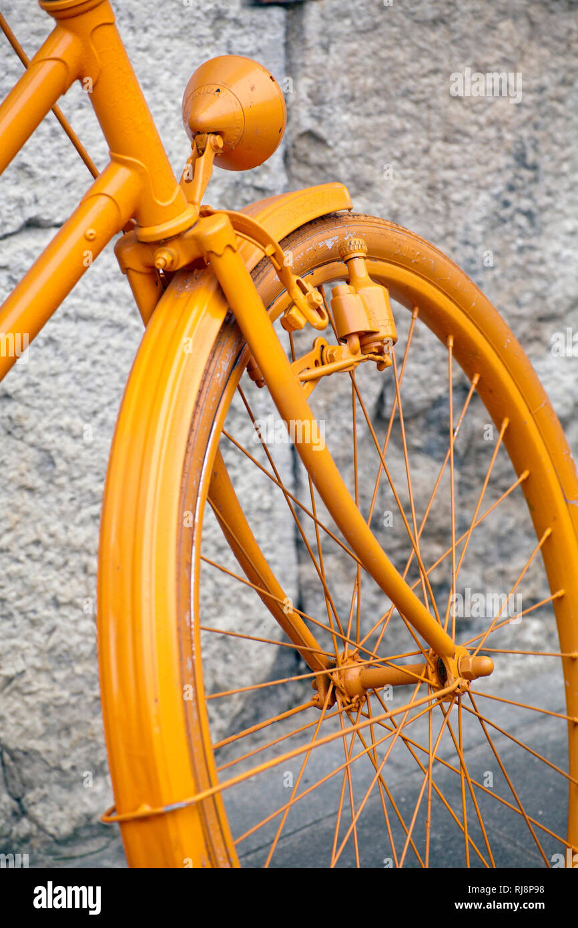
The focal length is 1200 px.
From the camera's viewpoint, is the bicycle fork closer in than the spot at (x=143, y=717)? (yes/no)
Answer:
no
How far from the camera would you say the spot at (x=66, y=56) is?
Answer:
around 76.4 centimetres
camera to the spot at (x=169, y=778) distance pls
Answer:
around 71.8 centimetres
